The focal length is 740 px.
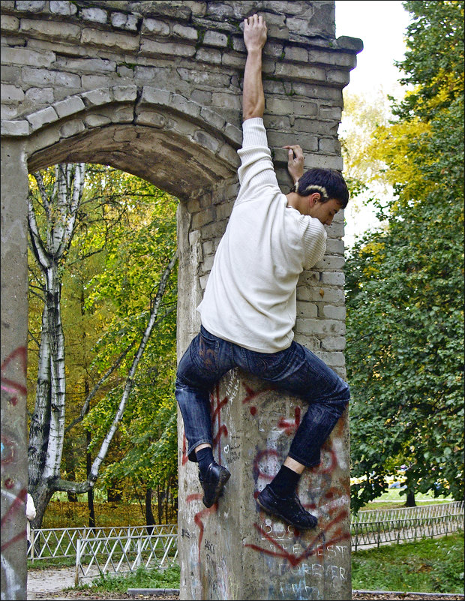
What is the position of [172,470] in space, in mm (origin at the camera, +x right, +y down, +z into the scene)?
(-1108, 3111, 13539)

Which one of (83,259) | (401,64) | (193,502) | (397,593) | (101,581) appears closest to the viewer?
(193,502)

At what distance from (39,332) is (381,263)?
8598mm

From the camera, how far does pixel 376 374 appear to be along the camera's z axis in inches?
434

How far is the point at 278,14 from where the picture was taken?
16.9 feet

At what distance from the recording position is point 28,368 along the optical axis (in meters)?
16.6

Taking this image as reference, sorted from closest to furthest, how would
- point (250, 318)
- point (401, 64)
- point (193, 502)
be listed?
point (250, 318), point (193, 502), point (401, 64)

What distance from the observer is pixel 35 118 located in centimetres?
450

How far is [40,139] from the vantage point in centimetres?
460

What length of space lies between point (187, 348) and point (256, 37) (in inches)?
85.8

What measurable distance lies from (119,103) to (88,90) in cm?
21

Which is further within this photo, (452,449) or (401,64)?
(401,64)

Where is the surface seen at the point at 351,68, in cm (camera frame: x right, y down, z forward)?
(86, -168, 536)

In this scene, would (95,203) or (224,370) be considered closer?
(224,370)

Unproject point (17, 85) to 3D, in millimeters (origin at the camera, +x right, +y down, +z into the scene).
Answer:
(-1313, -1311, 4508)

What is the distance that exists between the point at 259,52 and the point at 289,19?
1.38ft

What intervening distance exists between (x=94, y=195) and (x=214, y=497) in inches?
442

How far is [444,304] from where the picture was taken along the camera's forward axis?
34.6 feet

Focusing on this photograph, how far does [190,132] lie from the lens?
4.94 meters

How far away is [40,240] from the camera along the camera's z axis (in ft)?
42.5

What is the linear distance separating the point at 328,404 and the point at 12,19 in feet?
10.2

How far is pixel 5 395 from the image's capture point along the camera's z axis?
433 centimetres

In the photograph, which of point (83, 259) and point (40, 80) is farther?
point (83, 259)
